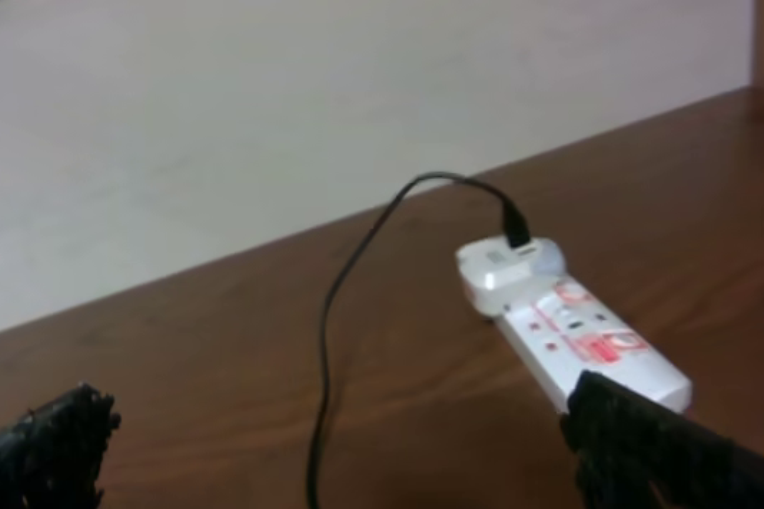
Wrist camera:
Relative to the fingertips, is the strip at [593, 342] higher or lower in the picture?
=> higher
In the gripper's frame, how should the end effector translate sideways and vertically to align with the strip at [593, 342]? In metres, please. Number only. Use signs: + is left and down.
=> -0.17, 0.10
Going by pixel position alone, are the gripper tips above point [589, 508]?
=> yes
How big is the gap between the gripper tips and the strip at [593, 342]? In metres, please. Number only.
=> 0.26
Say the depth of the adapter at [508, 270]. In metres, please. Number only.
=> 0.33
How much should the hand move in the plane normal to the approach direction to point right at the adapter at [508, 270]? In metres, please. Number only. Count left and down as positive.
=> -0.13, 0.07
